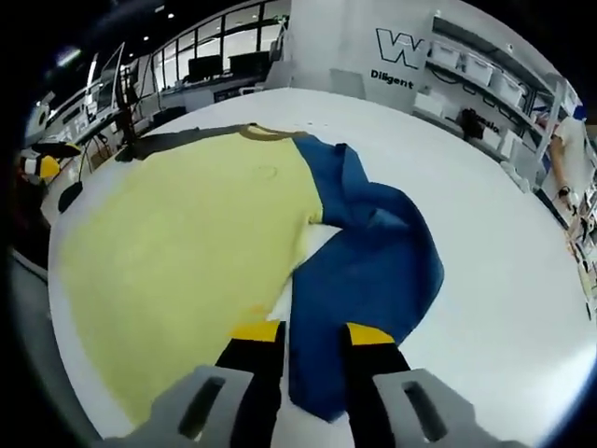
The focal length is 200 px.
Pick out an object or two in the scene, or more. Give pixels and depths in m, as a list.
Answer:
- blue sleeve (373, 261): 0.155 m

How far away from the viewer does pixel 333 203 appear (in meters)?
0.194

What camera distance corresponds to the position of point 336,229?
179 mm

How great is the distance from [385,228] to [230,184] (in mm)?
174

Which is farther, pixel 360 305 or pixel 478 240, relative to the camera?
pixel 478 240

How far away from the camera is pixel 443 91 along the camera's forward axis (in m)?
1.397

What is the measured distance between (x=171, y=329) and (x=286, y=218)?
138 millimetres

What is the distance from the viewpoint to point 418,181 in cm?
26.1

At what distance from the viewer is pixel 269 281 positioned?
13.9 centimetres

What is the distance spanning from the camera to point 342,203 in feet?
0.638

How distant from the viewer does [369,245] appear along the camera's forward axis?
16.4 centimetres

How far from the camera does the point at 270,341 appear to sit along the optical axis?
82 mm

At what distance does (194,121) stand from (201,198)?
402 millimetres

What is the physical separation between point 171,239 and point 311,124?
0.359 metres

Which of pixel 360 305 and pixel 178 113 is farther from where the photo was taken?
pixel 178 113

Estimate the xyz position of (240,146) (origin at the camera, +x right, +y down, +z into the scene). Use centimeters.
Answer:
(-11.1, -14.1, 28.1)

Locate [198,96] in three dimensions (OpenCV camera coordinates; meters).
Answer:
(-1.188, -1.471, 1.478)

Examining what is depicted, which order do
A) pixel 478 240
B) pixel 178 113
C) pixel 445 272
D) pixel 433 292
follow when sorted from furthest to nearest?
pixel 178 113
pixel 478 240
pixel 445 272
pixel 433 292
